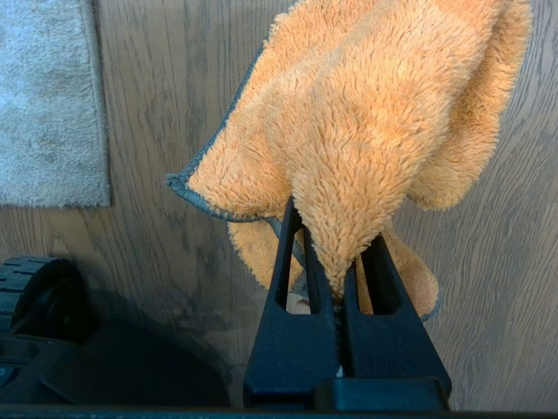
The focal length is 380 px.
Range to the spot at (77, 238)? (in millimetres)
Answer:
The range from the camera to the spot at (77, 238) is 504 mm.
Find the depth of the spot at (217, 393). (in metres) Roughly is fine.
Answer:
From where the picture was taken, the spot at (217, 393) is about 0.52 m away.
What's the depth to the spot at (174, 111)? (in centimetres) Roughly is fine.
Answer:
From the viewpoint of this photo, the spot at (174, 111) is 43 cm away.
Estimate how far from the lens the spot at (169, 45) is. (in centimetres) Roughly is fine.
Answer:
The spot at (169, 45) appears at a camera distance of 40 cm.
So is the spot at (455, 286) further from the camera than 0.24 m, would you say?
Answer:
Yes
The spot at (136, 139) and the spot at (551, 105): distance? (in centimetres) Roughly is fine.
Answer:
The actual distance between the spot at (136, 139) and the spot at (551, 105) is close to 47 cm.
